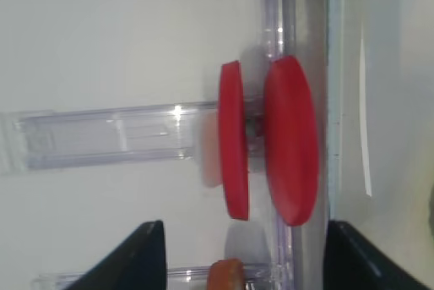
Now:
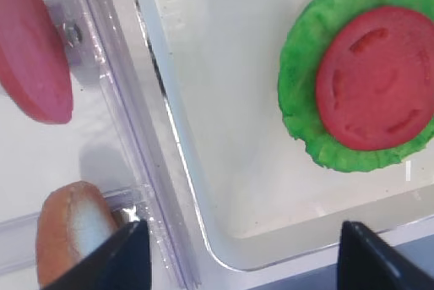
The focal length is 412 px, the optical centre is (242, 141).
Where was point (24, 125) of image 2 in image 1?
[190, 192]
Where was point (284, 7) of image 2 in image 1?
out of view
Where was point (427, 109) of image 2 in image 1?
out of view
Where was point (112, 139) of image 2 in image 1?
[261, 219]
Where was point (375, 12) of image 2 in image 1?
out of view
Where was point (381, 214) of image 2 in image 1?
out of view
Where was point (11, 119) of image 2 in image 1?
[181, 185]
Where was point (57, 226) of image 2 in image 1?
out of view
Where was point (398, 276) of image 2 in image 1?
on the gripper
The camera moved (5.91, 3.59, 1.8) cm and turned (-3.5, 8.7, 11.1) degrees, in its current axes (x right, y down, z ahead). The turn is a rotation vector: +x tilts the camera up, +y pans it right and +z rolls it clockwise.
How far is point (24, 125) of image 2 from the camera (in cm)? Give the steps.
Same point in image 1: (190, 192)
Lens distortion: small
Without the rotation = (190, 192) rotated by (3.5, -8.7, -11.1) degrees = (134, 183)
Disparity in x = 134 - 24 = 110 px
Pixels from centre = 134 - 242 = -108 px
Depth = (focal length * move right - pixels from centre * move ahead) / disparity = (412 * 5.91 - (-108) * 1.8) / 110 = (2434.92 - (-194.4)) / 110 = 2629.32 / 110 = 23.9 cm
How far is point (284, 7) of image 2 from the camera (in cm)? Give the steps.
Same point in image 1: out of view, so can't triangulate
Depth by eye ~ 24.7 cm
